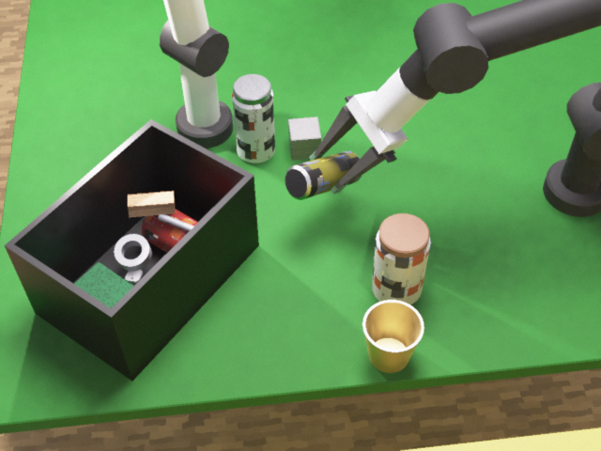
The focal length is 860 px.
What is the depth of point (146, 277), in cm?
113.3
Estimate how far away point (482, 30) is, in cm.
109.9
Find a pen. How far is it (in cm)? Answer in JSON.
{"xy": [174, 222], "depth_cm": 130.2}
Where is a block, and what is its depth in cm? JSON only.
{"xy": [150, 204], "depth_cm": 128.8}
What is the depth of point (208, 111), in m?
1.474
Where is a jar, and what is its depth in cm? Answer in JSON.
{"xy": [254, 118], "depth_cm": 140.2}
